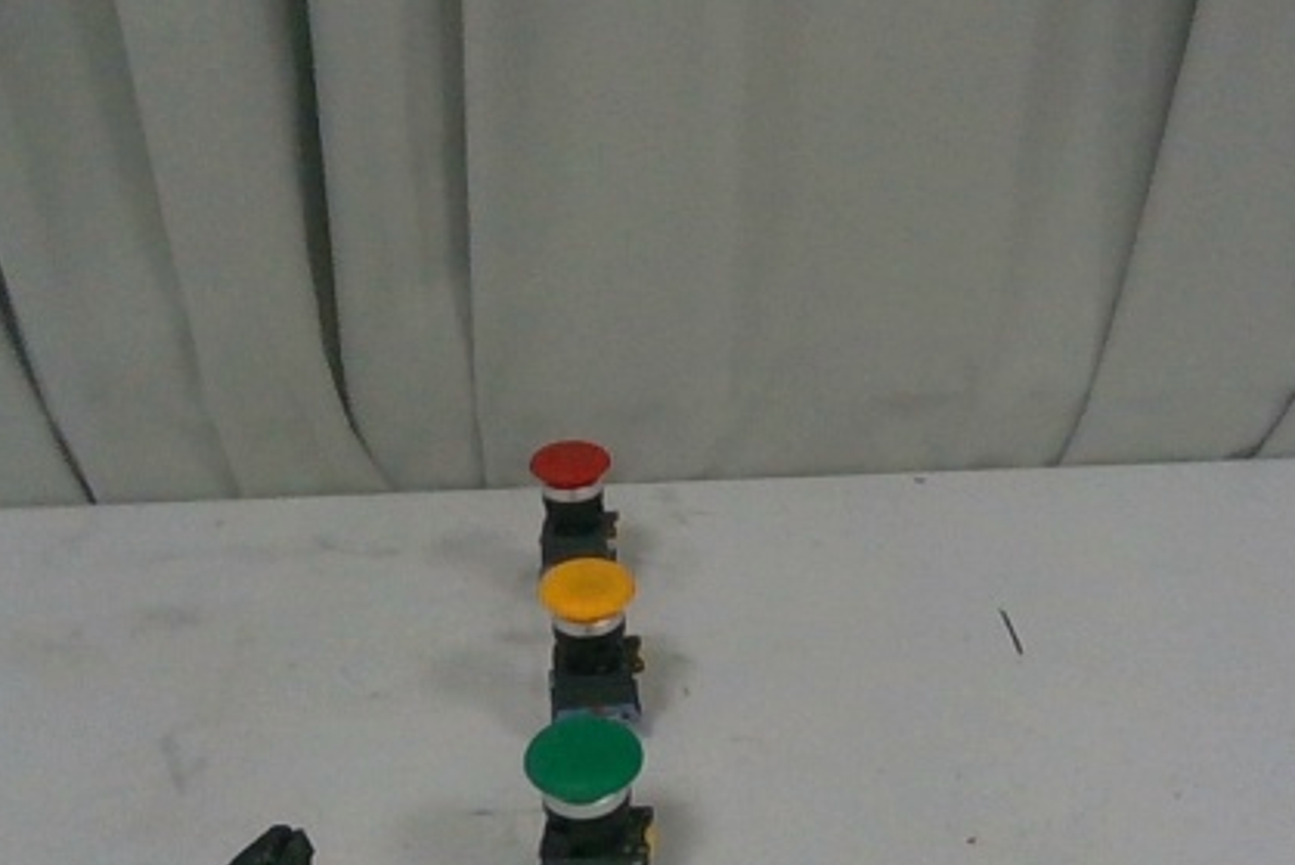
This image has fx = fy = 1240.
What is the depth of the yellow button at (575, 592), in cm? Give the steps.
Physical size ≈ 3.6 cm
Endpoints: (540, 592), (633, 592)
Apparent size = 633 - 540 = 93 px
Depth = focal length × physical size / apparent size = 1240 × 3.6 / 93 = 48.0 cm
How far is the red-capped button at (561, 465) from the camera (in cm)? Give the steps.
Physical size ≈ 3.6 cm
Endpoints: (531, 465), (608, 465)
Apparent size = 608 - 531 = 77 px
Depth = focal length × physical size / apparent size = 1240 × 3.6 / 77 = 58.0 cm
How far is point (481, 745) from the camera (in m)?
0.522
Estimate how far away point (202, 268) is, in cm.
61.4
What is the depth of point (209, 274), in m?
0.616
